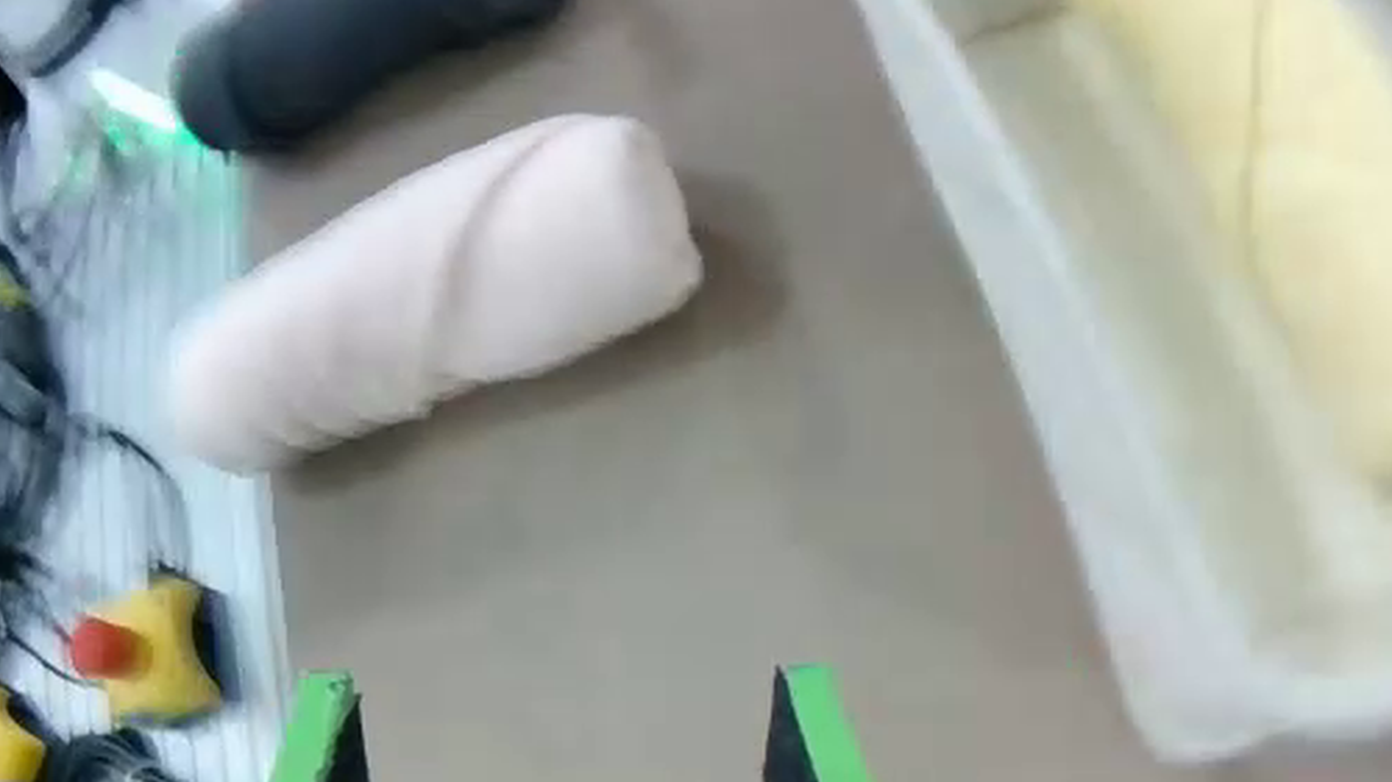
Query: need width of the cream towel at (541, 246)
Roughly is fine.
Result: Just about 8 centimeters.
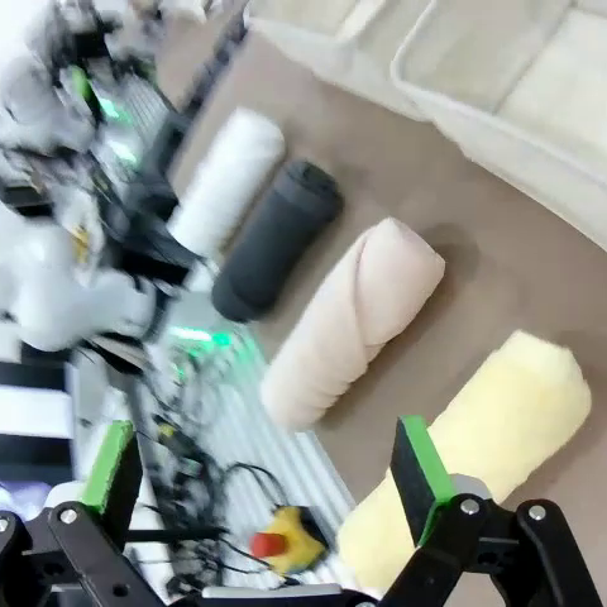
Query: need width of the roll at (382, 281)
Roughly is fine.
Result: Just about 7 centimeters.
